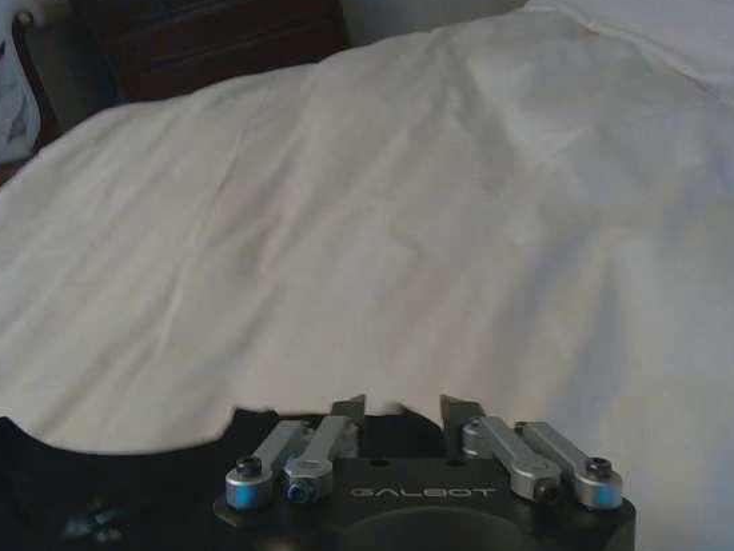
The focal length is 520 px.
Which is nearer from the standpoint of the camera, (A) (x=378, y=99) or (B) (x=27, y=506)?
(B) (x=27, y=506)

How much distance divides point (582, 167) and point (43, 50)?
2619mm

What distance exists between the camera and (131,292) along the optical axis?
0.53 metres

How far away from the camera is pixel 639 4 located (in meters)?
0.76

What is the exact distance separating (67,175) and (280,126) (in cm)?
42.4

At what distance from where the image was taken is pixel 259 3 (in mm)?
2415

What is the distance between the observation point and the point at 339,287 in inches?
18.03

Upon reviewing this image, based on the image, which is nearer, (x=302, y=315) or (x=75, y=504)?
(x=75, y=504)

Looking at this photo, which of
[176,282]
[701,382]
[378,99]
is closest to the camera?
[701,382]

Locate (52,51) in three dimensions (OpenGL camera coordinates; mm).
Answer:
(-1414, 1010, -2404)

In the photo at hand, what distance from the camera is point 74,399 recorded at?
42.1cm

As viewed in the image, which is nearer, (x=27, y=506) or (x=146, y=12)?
(x=27, y=506)

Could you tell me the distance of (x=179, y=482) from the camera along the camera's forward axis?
321 millimetres

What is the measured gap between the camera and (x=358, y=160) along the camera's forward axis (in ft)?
2.17

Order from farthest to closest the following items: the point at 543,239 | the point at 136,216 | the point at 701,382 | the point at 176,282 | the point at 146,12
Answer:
the point at 146,12
the point at 136,216
the point at 176,282
the point at 543,239
the point at 701,382

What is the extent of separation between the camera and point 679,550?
9.20 inches

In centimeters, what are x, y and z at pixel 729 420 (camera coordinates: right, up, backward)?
(19.6, -7.9, -27.3)

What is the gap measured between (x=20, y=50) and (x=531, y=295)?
2.64 m

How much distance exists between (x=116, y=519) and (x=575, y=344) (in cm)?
30.7

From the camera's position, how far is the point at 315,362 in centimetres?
39.1

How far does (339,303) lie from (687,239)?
0.27 meters

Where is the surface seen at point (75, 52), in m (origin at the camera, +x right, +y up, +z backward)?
(-1.401, 1.072, -2.565)

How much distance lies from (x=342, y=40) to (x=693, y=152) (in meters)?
2.31
